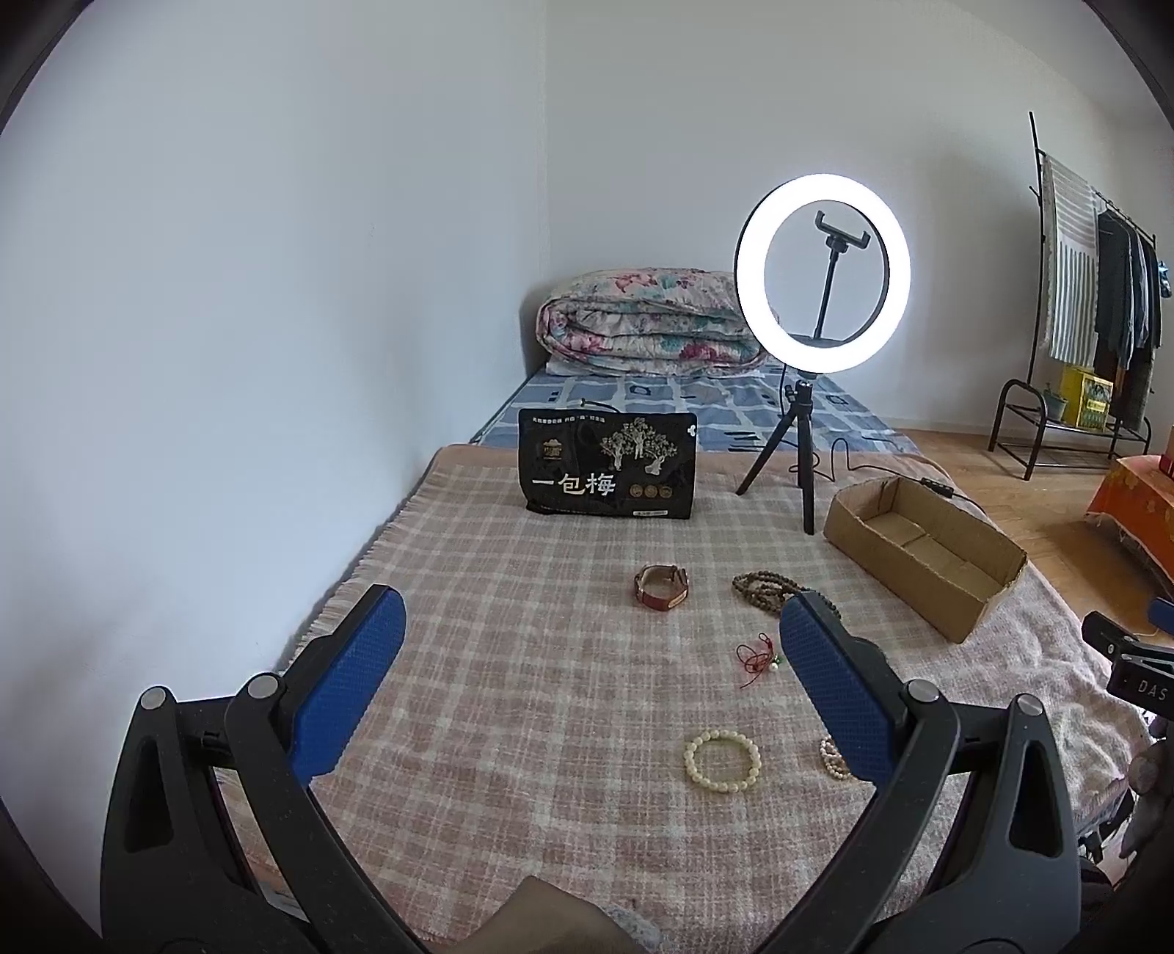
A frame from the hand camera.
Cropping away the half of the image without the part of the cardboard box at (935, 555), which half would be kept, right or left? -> right
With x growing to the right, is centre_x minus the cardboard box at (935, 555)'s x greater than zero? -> no
